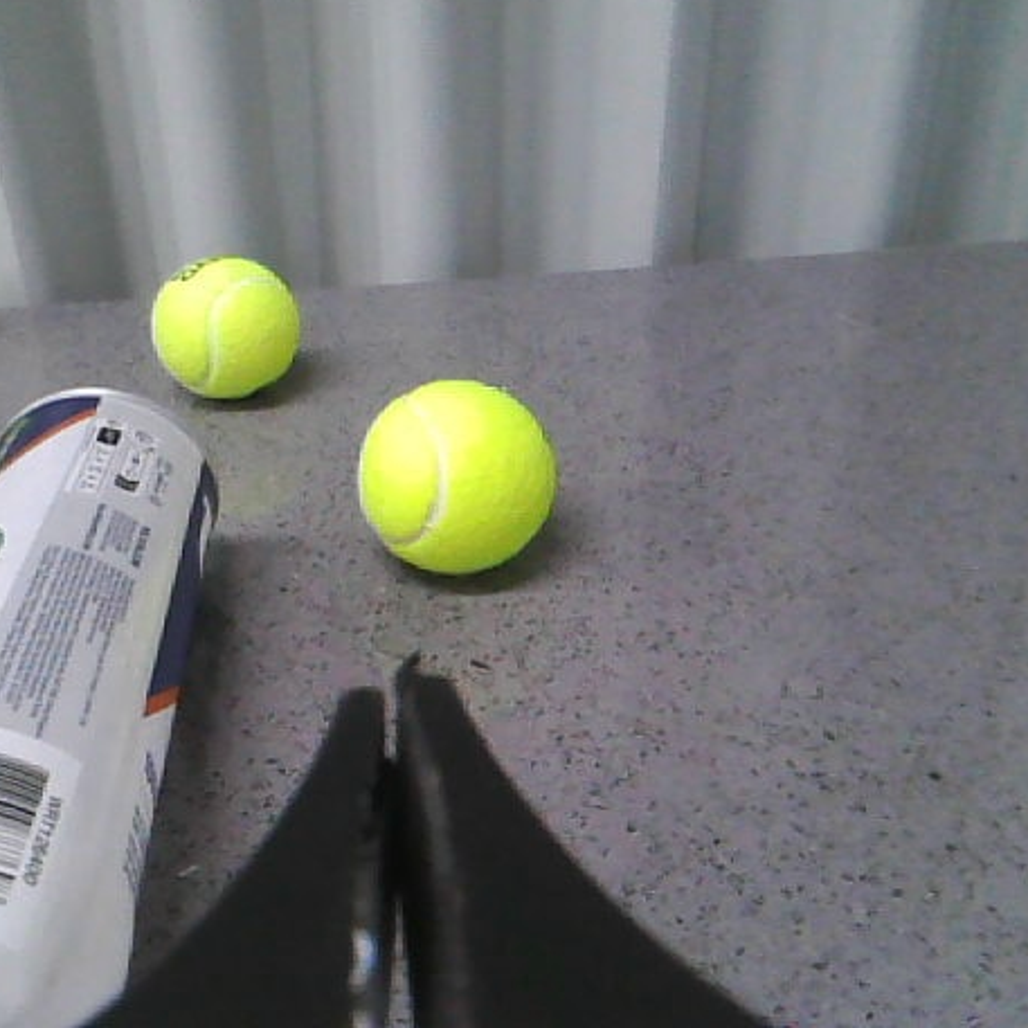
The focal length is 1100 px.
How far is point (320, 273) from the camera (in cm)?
70.2
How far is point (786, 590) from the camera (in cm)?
37.2
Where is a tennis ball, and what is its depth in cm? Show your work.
Position in the image: (457, 460)
Edge pixels: (358, 476), (554, 476)
Size in the image = 554 - 358 = 196 px
True size ≈ 6.6 cm
Depth = focal length * true size / size in the image = 1100 * 6.6 / 196 = 37.0 cm
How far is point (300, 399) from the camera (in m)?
0.522
